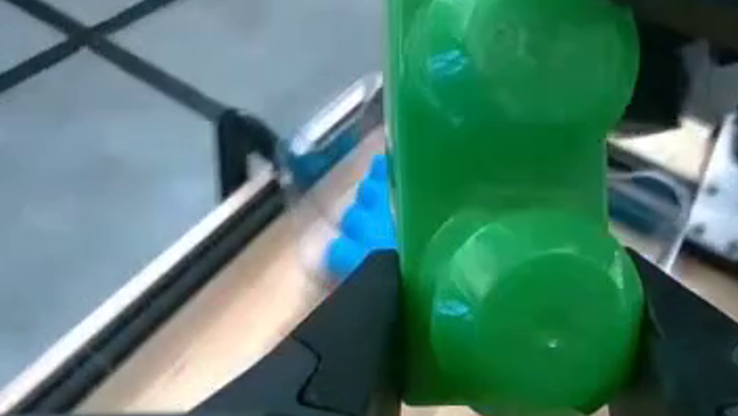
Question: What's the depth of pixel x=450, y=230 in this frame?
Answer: approx. 9.2 centimeters

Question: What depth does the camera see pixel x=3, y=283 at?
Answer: approx. 151.1 centimeters

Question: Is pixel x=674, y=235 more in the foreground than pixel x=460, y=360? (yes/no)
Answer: no

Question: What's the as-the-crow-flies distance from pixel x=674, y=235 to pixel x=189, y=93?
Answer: approx. 165.4 centimeters

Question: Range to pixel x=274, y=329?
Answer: approx. 48.2 centimeters

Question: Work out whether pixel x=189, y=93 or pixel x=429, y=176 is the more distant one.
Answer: pixel x=189, y=93

